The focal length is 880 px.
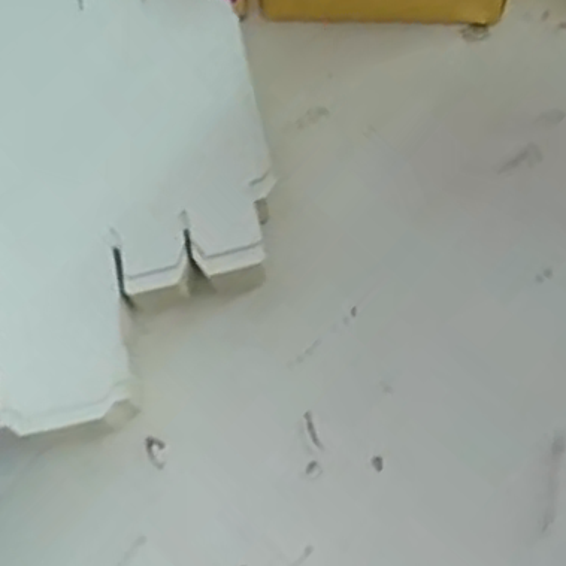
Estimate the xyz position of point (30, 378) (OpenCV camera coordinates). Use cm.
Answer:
(-9.6, 3.6, 33.7)

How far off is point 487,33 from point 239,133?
0.441 ft

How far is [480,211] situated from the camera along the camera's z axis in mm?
379

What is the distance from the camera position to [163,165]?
0.37 meters

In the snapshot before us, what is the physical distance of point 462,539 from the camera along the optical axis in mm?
329

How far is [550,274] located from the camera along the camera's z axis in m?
0.37

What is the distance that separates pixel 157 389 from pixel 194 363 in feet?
0.06

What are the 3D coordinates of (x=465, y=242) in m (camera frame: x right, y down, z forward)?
(0.076, -0.017, 0.373)

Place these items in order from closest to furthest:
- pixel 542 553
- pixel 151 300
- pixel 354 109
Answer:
1. pixel 542 553
2. pixel 151 300
3. pixel 354 109

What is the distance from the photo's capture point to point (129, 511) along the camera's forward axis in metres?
0.34

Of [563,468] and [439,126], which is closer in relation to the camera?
[563,468]

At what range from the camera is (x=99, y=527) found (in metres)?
0.34

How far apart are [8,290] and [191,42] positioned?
5.32 inches

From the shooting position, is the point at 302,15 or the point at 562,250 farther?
the point at 302,15

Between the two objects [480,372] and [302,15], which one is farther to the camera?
[302,15]

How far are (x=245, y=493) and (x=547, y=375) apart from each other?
12.6 centimetres

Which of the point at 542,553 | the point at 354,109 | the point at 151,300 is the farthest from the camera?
the point at 354,109

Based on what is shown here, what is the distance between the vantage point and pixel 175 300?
1.206 ft

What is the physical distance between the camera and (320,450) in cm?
34.2

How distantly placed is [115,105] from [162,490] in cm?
16.4

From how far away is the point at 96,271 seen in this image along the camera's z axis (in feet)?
1.16

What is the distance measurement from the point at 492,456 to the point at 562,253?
90 mm

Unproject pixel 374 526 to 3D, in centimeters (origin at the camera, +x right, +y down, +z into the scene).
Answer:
(3.3, 8.9, 33.1)
